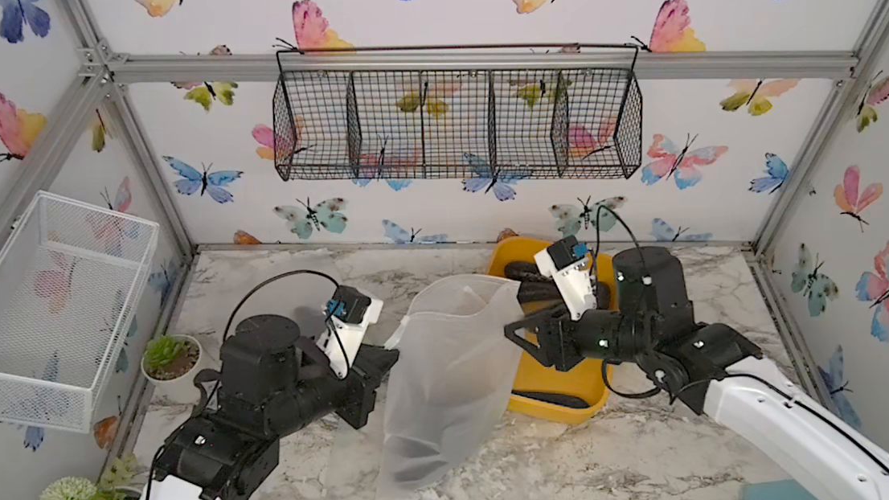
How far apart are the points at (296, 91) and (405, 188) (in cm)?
28.5
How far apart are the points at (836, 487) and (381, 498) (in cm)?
60.6
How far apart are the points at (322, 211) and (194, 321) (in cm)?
32.2
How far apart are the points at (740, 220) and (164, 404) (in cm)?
113.9
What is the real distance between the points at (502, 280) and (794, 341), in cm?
67.2
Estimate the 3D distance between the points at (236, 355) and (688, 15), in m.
0.83
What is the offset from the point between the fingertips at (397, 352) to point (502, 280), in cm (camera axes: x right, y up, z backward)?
13.4, 8.9, -8.5
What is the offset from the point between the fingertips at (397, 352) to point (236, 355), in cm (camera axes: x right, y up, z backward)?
-12.3, 1.3, 20.1
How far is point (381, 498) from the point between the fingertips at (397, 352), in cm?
29.6
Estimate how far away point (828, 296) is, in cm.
107.0
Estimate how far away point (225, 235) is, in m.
1.25
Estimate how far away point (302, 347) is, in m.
0.56
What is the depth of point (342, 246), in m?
1.25
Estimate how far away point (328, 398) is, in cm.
62.3
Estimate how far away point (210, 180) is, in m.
1.15
